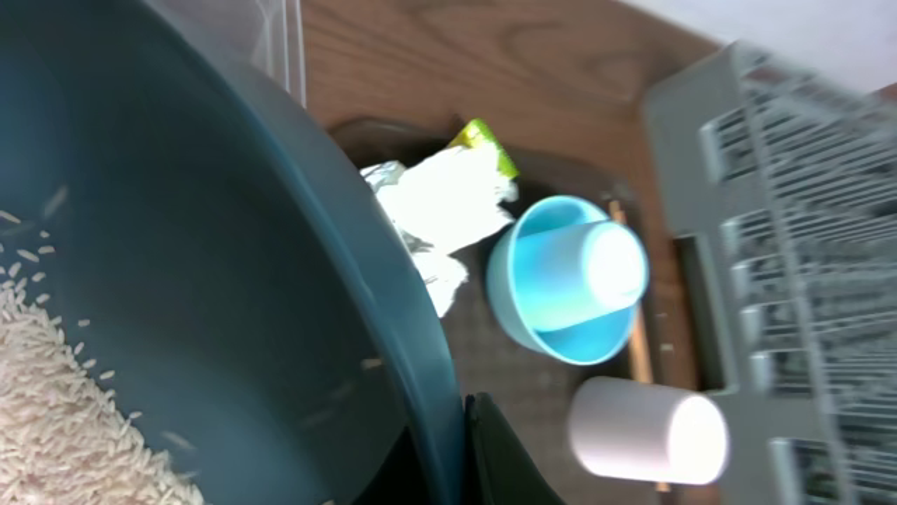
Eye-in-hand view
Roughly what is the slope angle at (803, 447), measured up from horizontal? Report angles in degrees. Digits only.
86

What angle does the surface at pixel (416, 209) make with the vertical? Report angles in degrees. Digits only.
43

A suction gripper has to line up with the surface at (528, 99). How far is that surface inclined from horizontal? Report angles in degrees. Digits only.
0

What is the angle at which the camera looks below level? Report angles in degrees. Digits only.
58

